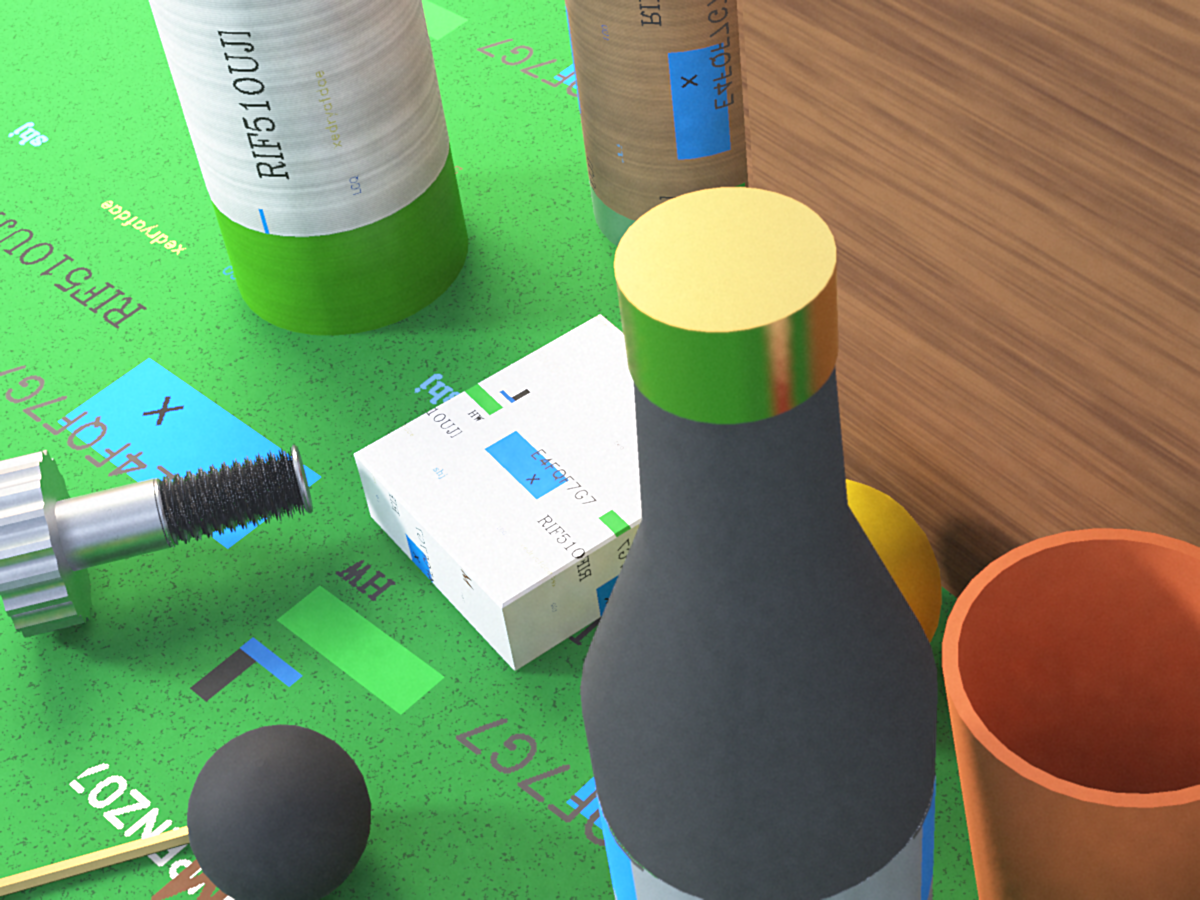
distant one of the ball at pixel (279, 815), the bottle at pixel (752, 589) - the ball
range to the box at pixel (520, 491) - 53 cm
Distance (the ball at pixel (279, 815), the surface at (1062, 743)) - 18 cm
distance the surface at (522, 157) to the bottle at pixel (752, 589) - 40 cm
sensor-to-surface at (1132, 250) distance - 39 cm
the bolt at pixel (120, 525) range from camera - 53 cm
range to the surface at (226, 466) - 54 cm
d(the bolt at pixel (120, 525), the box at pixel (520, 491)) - 11 cm
